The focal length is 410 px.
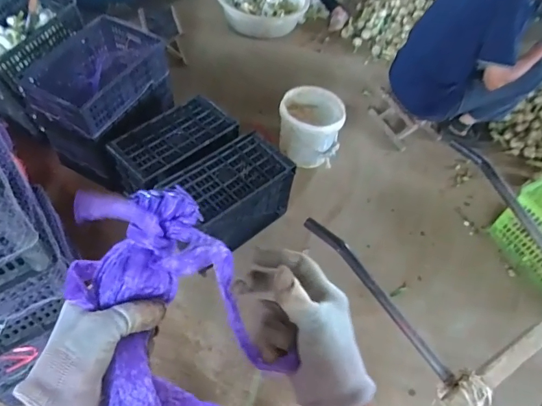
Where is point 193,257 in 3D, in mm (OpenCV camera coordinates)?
(-61, 43, 322)

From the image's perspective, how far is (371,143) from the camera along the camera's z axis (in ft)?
6.478

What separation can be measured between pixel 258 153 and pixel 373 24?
163.6 centimetres

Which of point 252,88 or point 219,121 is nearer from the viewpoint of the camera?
point 219,121

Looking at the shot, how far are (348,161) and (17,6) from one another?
149.8 cm

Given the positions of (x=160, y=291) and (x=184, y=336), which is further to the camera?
(x=184, y=336)

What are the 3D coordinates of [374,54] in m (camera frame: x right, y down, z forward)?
(0.604, -0.875, 2.446)

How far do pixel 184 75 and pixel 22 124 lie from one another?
2.701 ft

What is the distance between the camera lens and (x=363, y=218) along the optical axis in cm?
176.1

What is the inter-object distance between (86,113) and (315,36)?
1.661m

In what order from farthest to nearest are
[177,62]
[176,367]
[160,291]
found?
[177,62], [176,367], [160,291]

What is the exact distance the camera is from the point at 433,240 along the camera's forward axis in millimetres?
1678

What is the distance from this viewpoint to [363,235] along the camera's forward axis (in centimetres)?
171.9

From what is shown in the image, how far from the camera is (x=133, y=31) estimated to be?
1563mm

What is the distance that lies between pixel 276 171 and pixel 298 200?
10.77 inches

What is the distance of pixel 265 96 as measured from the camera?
2.259 metres

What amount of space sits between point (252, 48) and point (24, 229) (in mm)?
2022

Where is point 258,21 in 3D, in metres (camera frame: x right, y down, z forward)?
(-0.073, -1.062, 2.412)

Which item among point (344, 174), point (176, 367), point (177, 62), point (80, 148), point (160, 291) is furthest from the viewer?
point (177, 62)

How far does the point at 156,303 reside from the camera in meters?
0.348

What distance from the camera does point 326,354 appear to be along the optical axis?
0.313 metres

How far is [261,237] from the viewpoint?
5.265 feet

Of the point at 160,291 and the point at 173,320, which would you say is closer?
the point at 160,291
